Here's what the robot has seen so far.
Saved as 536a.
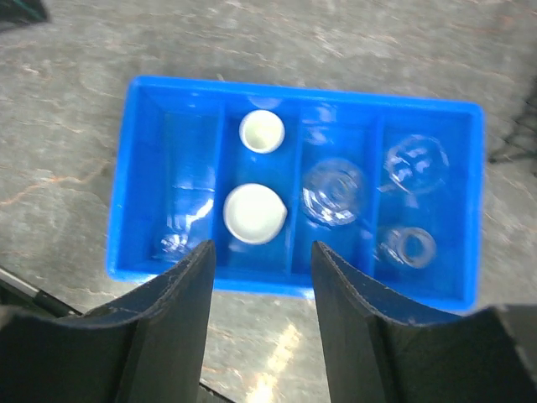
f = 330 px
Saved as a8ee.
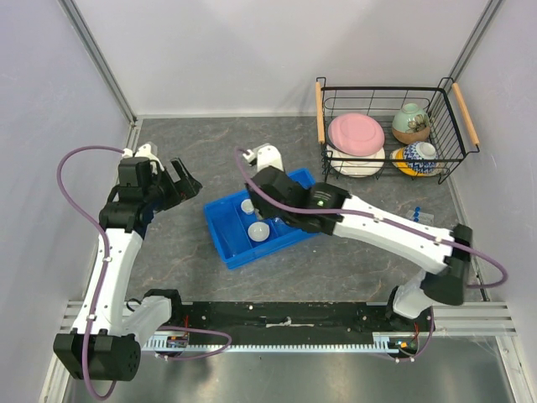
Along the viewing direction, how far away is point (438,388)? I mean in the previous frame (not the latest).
About 4.8 centimeters.
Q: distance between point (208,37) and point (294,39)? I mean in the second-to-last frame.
About 10.7 centimeters.
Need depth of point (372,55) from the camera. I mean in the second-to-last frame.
About 40.4 centimeters.
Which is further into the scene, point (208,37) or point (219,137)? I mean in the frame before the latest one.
Point (208,37).
